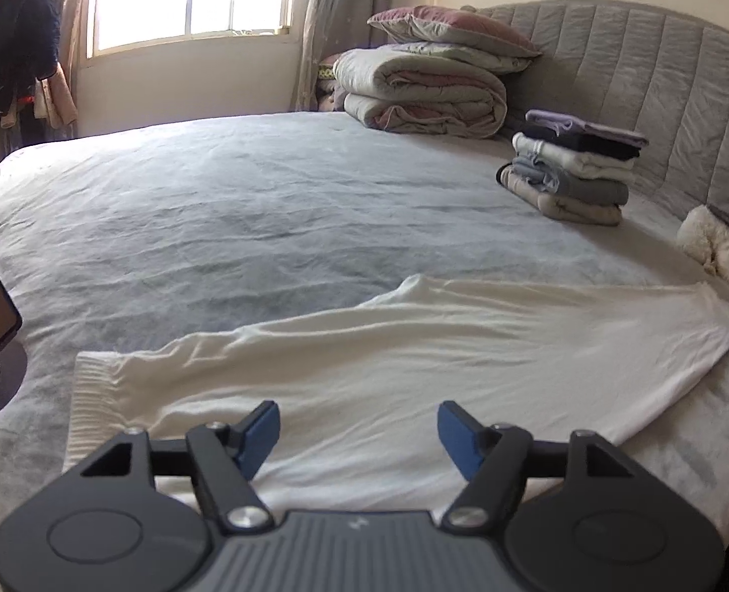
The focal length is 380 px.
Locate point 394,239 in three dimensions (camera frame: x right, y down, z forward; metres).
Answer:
(0.033, -0.061, 0.399)

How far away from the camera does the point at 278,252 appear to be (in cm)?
34.7

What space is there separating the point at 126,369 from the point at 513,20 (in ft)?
5.689

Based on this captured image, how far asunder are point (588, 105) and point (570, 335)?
1.076 metres

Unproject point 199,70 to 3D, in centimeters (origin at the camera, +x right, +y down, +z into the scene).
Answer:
(-106.1, -149.7, 197.2)

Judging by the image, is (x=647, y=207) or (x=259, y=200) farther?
(x=647, y=207)

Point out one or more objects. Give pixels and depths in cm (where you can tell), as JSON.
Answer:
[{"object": "long cream garment", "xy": [412, 361], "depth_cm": 22.2}, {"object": "bed", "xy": [241, 205], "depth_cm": 45.0}, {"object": "quilted grey headboard", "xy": [664, 75]}]

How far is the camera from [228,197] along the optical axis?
0.474m

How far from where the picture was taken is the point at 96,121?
1812mm

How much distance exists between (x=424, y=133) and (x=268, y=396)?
1131 mm

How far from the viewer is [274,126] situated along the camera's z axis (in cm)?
107.1

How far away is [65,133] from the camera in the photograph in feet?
5.492

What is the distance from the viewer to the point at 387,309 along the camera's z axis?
0.265 metres

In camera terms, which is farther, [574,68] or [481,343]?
[574,68]

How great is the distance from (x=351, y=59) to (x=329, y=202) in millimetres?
1120

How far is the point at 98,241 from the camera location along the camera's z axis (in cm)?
34.8

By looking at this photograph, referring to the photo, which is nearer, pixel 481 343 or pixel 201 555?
pixel 201 555

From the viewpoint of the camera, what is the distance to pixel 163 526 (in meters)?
0.050
